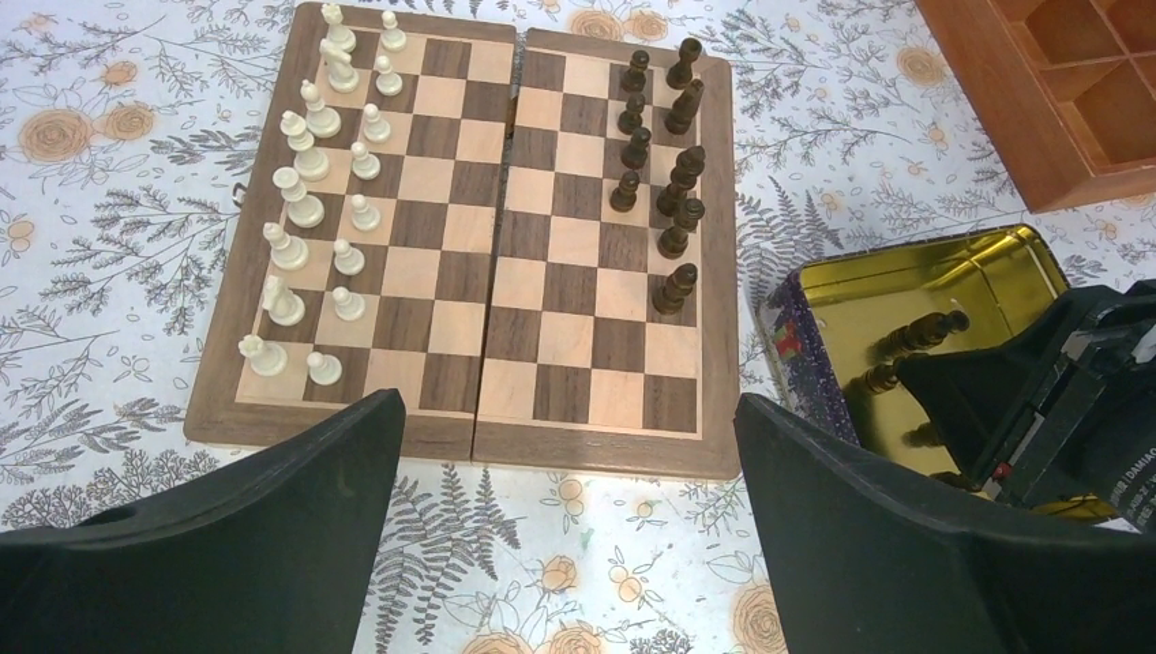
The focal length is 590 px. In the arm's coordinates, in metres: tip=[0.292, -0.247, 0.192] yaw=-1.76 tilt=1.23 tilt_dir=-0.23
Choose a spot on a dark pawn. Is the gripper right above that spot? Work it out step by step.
Dark pawn: pixel (623, 196)
Spot straight below the gripper: (533, 482)
Offset right in the picture ≈ 0.045 m
Offset up in the picture ≈ 0.162 m
Picture right, in the arm's axes = (cos(yaw), sin(yaw)) = (cos(-1.76), sin(-1.76)) = (-0.188, -0.982)
Picture up, in the arm's axes = (-sin(yaw), cos(yaw)) = (0.982, -0.188)
Move = offset right × picture right + offset up × picture up = 0.045 × (-0.188, -0.982) + 0.162 × (0.982, -0.188) = (0.151, -0.075) m
New position = tip + move = (0.292, -0.247) + (0.151, -0.075) = (0.443, -0.322) m
Distance to move = √(0.151² + (-0.075)²) = 0.169 m
Lined up (within 0.02 m)? 0.169 ≥ 0.02, so no
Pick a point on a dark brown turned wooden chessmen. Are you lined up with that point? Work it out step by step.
Dark brown turned wooden chessmen: pixel (672, 293)
Spot straight below the gripper: (533, 482)
Offset right in the picture ≈ 0.070 m
Offset up in the picture ≈ 0.098 m
Picture right, in the arm's axes = (cos(yaw), sin(yaw)) = (cos(-1.76), sin(-1.76)) = (-0.188, -0.982)
Picture up, in the arm's axes = (-sin(yaw), cos(yaw)) = (0.982, -0.188)
Move = offset right × picture right + offset up × picture up = 0.070 × (-0.188, -0.982) + 0.098 × (0.982, -0.188) = (0.083, -0.087) m
New position = tip + move = (0.292, -0.247) + (0.083, -0.087) = (0.375, -0.334) m
Distance to move = √(0.083² + (-0.087)²) = 0.120 m
Lined up (within 0.02 m)? 0.120 ≥ 0.02, so no
